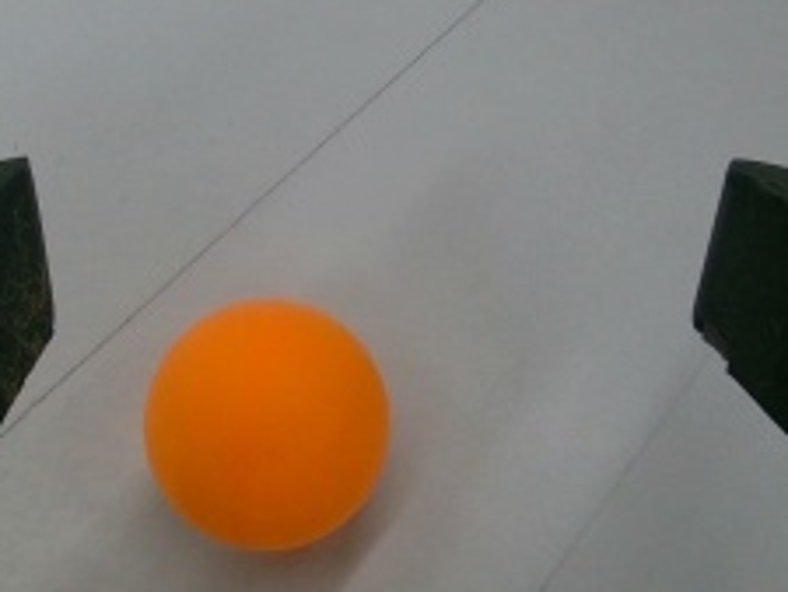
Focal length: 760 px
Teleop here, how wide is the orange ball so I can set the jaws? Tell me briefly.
Around 38 millimetres across.
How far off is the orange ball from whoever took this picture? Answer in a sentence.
Its depth is about 110 millimetres.
